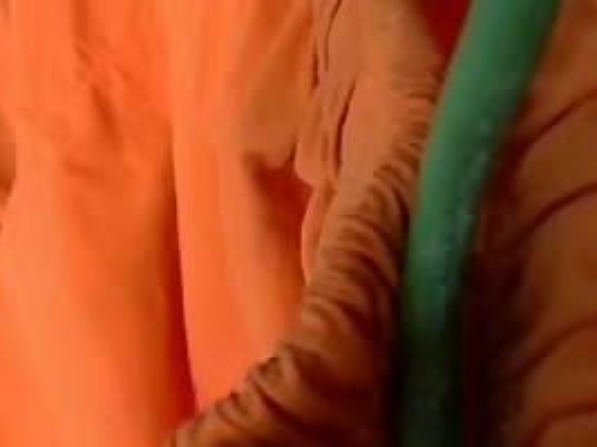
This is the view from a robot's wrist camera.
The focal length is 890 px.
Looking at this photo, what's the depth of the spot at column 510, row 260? The depth is 10.0 centimeters.
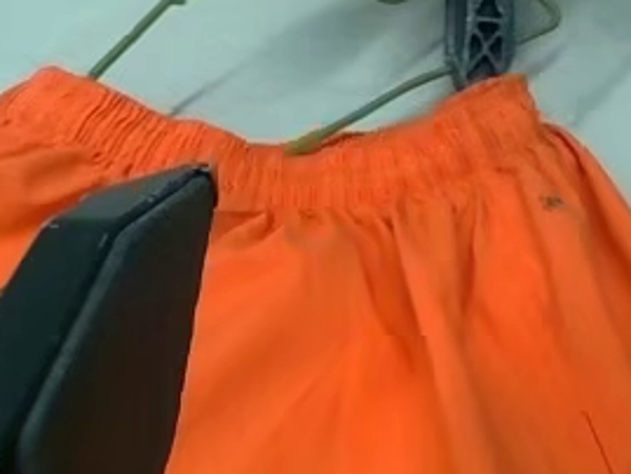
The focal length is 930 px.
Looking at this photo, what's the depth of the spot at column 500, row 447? The depth is 26.2 centimeters.
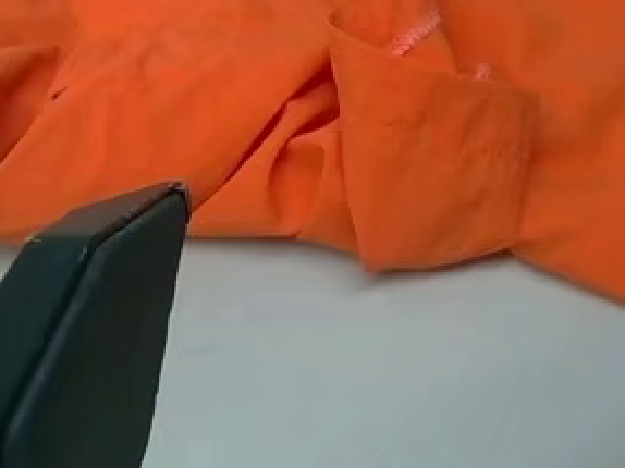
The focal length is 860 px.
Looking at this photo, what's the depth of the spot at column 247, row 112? The depth is 29.0 centimeters.
